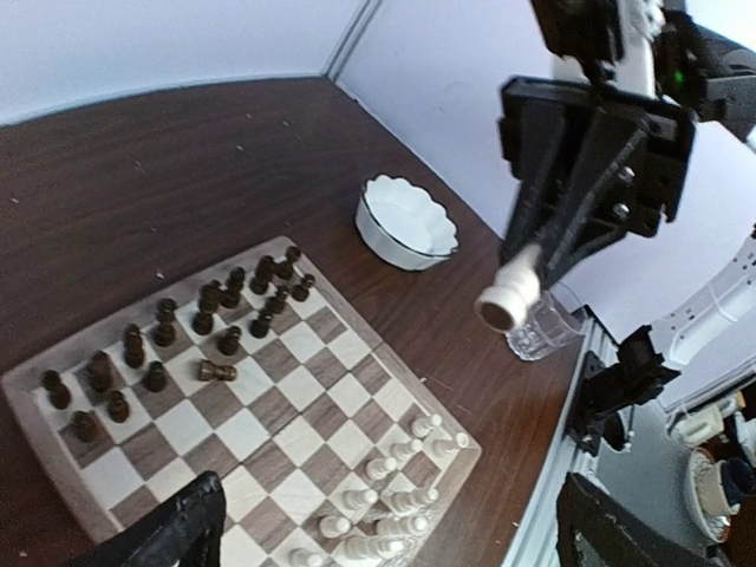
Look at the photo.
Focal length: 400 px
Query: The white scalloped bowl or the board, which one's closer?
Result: The board
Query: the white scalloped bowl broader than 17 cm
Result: No
